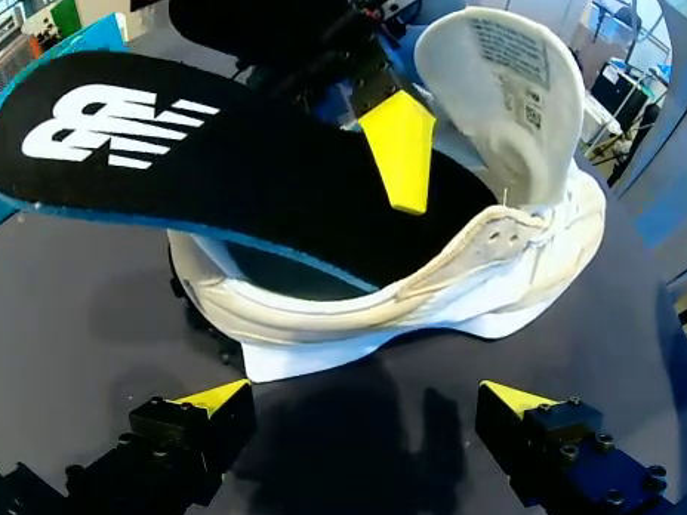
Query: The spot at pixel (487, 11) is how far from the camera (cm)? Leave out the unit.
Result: 7
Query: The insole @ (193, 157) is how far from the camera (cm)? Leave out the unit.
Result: 7
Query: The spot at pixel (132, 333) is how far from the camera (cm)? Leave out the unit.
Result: 19
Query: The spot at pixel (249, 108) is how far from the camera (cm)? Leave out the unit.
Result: 8
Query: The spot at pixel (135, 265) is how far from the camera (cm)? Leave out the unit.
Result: 21
